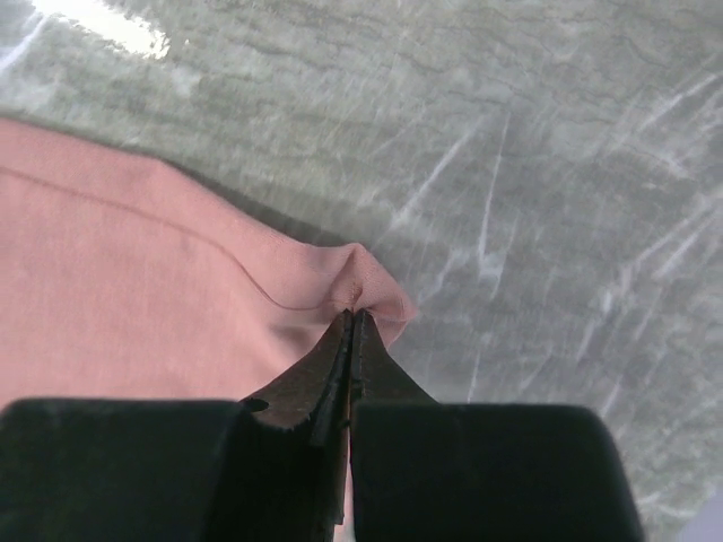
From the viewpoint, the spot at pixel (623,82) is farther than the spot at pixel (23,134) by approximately 2.9 cm.
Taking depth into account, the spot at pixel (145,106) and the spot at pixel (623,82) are 15.5 cm apart.
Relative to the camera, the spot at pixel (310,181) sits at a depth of 14.4 cm.
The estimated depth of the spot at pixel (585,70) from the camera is 14.8 cm.
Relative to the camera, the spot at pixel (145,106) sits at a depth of 12.7 cm.
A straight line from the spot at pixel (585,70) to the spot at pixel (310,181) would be 9.9 cm long.
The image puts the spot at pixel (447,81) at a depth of 14.1 cm.
